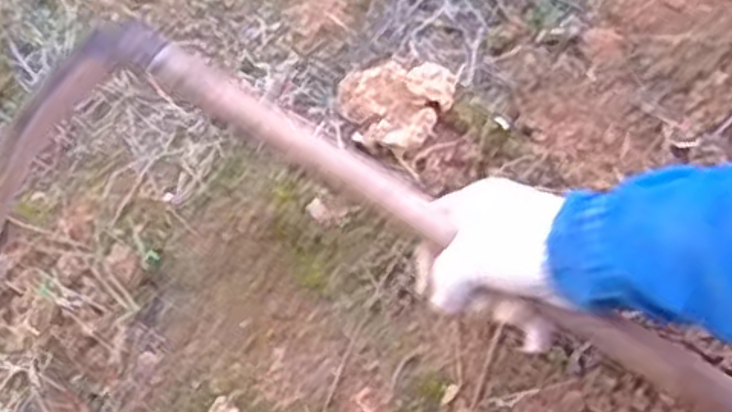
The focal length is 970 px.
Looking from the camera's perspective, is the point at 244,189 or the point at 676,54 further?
the point at 676,54

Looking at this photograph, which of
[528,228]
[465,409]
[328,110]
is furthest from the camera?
[328,110]

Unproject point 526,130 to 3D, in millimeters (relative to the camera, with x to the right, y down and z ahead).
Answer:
(130, -61, 796)

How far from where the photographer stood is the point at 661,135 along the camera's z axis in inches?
31.74

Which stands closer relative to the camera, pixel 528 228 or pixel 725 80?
pixel 528 228

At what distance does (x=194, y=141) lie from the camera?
0.734m

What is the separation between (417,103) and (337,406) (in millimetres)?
240

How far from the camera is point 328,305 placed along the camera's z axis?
72.2 cm

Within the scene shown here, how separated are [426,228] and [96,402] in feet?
0.880

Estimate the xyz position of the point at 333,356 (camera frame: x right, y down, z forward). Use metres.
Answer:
(-0.024, 0.110, 0.709)

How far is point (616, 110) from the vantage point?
0.816 meters

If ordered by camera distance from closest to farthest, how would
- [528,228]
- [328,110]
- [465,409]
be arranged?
[528,228], [465,409], [328,110]

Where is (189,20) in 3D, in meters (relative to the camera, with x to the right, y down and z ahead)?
(-0.143, -0.150, 0.777)

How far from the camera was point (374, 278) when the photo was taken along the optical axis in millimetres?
728

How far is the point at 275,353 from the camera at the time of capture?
709mm

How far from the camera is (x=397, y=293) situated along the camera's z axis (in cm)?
71.7

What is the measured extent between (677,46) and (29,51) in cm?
53.9

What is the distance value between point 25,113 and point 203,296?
0.615ft

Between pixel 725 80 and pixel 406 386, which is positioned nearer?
pixel 406 386

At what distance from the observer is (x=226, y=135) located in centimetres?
73.6

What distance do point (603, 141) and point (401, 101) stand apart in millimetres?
174

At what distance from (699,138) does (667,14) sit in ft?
0.392

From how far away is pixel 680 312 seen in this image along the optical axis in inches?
21.61
